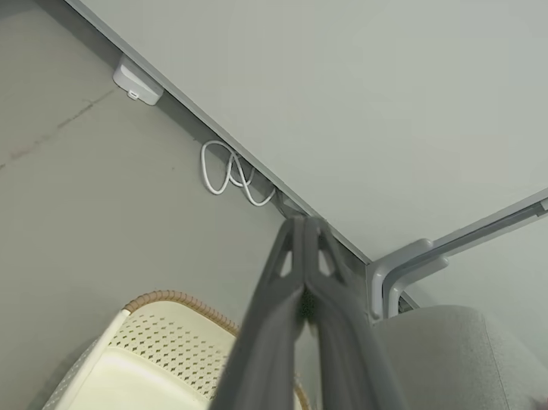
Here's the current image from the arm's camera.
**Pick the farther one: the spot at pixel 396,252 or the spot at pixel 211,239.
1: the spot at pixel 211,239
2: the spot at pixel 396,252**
2

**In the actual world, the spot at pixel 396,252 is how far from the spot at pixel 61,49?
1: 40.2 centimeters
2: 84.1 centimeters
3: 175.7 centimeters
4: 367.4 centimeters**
2

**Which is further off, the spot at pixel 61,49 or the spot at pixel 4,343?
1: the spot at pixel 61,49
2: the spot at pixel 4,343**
1

